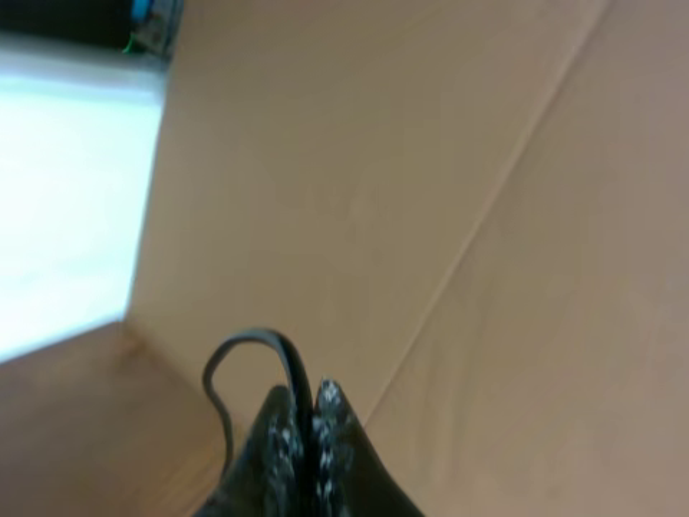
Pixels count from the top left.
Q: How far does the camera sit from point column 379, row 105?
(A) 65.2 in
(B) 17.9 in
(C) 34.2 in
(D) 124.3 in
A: B
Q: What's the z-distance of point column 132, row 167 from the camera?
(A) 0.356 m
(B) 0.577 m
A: B
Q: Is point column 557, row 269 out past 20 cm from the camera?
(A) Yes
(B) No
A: A
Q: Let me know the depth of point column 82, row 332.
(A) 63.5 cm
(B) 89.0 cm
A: A
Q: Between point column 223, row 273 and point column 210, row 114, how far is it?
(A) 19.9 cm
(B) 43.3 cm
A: A
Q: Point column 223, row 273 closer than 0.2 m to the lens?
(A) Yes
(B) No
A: B
